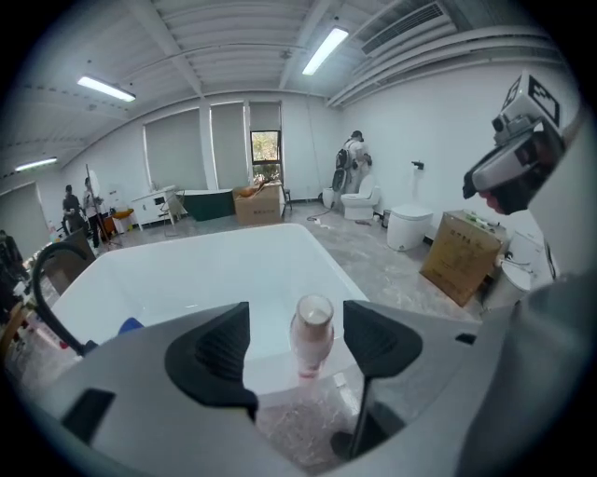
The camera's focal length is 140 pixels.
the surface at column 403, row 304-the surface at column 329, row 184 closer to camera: The surface at column 403, row 304.
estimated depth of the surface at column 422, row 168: 1.6 m.
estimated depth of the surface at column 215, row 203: 2.6 m.
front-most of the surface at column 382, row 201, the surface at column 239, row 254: The surface at column 239, row 254.
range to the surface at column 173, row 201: 2.5 m.
